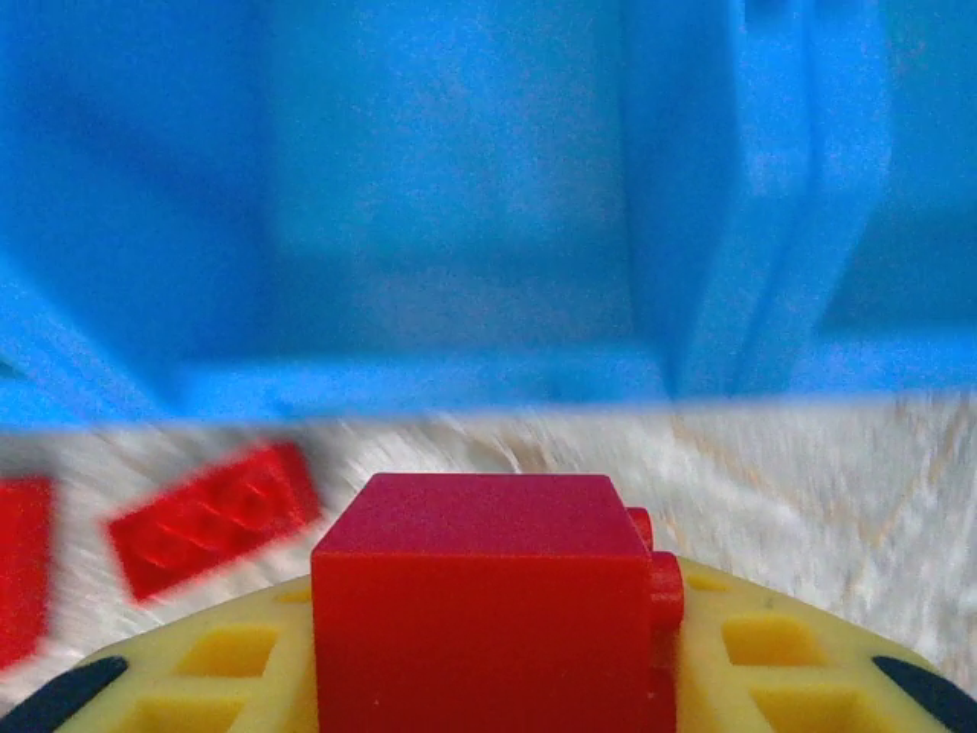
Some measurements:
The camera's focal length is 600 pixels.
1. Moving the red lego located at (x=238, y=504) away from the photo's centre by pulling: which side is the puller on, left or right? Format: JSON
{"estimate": "left"}
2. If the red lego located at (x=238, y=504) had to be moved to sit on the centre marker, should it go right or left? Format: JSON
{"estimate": "right"}
